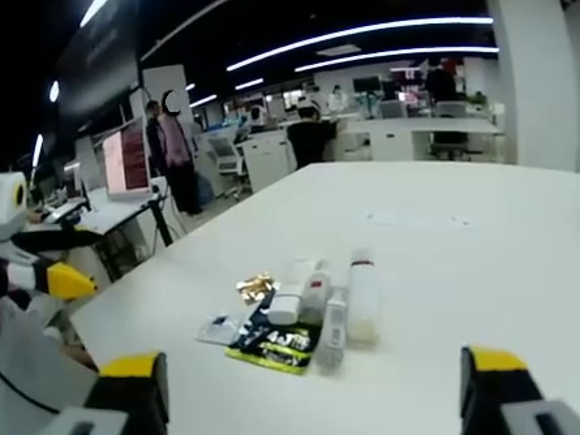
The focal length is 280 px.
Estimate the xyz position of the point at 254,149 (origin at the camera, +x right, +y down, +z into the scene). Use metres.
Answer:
(-0.418, -0.802, 3.122)

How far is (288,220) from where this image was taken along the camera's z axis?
2.305ft

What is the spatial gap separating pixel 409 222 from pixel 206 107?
17.686ft

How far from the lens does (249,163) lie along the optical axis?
127.36 inches

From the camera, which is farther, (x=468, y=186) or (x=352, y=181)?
(x=352, y=181)

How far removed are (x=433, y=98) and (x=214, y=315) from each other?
4.30m

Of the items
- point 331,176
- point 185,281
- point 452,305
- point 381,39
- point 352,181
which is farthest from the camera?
point 381,39

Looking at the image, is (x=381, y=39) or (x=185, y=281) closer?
(x=185, y=281)

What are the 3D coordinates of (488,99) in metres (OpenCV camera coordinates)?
(3.902, -2.461, 4.045)

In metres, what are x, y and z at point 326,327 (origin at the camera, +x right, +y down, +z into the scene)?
(0.041, 0.128, 0.298)

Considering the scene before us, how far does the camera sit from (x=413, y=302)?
33.4cm

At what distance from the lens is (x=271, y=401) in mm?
243

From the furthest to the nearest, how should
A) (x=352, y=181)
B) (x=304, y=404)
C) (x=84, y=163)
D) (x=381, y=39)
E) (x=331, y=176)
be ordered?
(x=381, y=39), (x=84, y=163), (x=331, y=176), (x=352, y=181), (x=304, y=404)

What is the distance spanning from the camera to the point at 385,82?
4.57m

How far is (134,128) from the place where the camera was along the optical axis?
0.70 m

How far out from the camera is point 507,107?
192.0cm

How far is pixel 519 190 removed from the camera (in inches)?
22.76

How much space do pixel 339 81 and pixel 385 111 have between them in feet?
5.99

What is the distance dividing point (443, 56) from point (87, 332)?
6286 mm

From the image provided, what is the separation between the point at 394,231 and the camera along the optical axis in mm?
535

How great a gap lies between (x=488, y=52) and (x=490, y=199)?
5.67 metres

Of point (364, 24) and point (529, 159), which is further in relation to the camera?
point (364, 24)

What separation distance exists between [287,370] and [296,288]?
12.8 centimetres
